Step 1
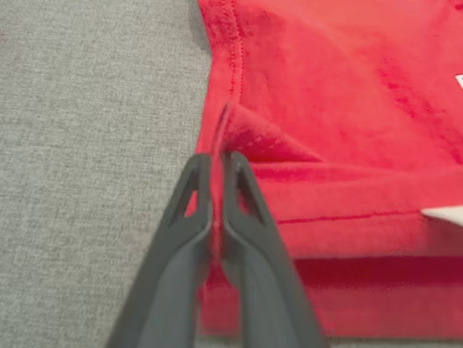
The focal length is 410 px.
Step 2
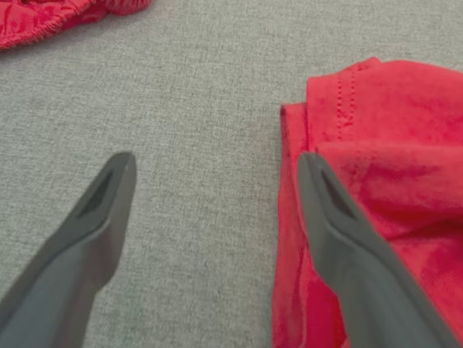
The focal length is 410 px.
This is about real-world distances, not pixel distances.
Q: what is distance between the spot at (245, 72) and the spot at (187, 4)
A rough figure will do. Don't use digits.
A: Seven centimetres
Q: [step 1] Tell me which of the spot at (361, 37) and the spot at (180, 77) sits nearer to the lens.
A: The spot at (180, 77)
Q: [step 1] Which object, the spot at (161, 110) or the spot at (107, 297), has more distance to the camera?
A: The spot at (161, 110)
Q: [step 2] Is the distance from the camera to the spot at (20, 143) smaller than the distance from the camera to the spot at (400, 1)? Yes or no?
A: Yes
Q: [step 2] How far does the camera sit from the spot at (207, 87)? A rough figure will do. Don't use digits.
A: Twenty centimetres
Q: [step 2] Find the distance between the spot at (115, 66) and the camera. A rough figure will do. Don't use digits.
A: Twenty centimetres
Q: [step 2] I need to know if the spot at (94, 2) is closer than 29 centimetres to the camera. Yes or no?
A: Yes
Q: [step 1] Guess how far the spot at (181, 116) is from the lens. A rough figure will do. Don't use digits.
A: Eighteen centimetres
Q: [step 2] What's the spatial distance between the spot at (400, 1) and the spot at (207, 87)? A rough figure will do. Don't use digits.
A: Fifteen centimetres
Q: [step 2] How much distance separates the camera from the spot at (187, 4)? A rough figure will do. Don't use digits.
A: Twenty-four centimetres
